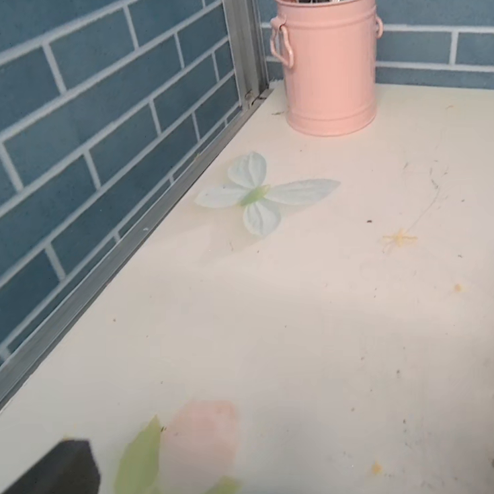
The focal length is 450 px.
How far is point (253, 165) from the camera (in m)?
0.411
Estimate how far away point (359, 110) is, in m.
0.436
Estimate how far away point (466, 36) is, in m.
0.502
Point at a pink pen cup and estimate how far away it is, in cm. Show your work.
Pixel: (323, 35)
Edges: (324, 3), (331, 136)
Span in pixels = √((331 - 324)² + (136 - 3)²) = 133 px
Physical span ≈ 11.5 cm
Depth = focal length × physical span / span in pixels = 450 × 11.5 / 133 = 38.9 cm
